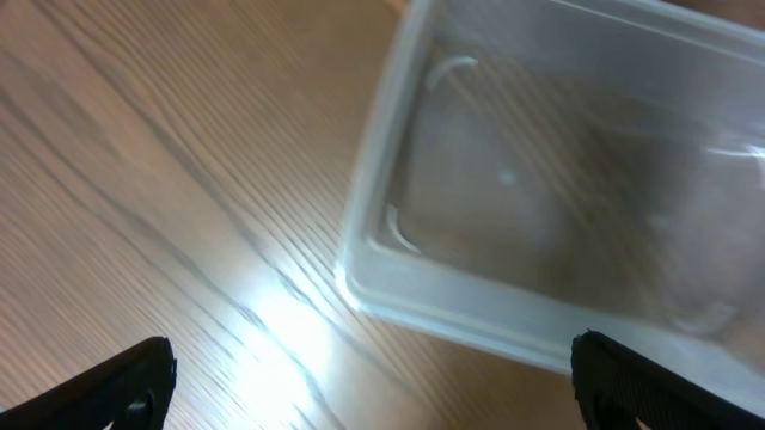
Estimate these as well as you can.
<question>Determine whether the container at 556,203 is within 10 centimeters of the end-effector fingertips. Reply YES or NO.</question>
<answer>NO</answer>
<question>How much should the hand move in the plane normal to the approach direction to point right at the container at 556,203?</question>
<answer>13.0 centimeters to the right, then 4.8 centimeters down</answer>
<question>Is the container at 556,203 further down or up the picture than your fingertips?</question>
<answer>up</answer>
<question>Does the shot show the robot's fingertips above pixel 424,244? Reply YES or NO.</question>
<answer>NO</answer>
